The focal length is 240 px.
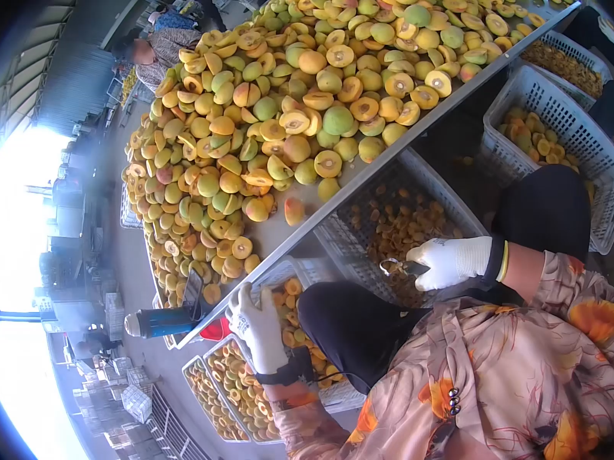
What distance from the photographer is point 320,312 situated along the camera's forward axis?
48.1 cm

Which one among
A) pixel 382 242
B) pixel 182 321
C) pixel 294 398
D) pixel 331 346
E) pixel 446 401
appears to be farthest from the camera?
pixel 382 242

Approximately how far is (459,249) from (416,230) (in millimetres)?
494

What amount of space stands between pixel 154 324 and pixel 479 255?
838 millimetres

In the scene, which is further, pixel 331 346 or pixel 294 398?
pixel 331 346

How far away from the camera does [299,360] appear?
39.5 cm

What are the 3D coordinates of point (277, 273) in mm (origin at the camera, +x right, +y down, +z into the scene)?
(-102, 151, 812)

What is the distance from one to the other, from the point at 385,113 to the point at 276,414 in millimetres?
619

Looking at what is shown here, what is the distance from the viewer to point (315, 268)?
83.0 cm

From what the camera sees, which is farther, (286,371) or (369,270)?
(369,270)

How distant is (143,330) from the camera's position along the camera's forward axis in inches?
22.41

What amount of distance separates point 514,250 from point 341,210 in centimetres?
74.0

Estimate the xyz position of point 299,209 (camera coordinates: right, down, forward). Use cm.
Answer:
(-1.6, -4.4, 50.7)

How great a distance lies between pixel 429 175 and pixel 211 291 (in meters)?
0.71

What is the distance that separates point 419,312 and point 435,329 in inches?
6.88

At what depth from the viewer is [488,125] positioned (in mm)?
425

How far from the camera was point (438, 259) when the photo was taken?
0.30 meters

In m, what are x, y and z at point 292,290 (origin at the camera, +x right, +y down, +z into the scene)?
(-0.055, 0.232, 0.886)

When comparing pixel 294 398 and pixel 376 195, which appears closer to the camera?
pixel 294 398

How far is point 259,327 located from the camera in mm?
385

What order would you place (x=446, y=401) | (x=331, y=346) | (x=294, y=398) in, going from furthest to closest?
(x=331, y=346), (x=294, y=398), (x=446, y=401)

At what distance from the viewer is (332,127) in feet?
1.50

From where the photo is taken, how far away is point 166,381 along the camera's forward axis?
1.85 meters
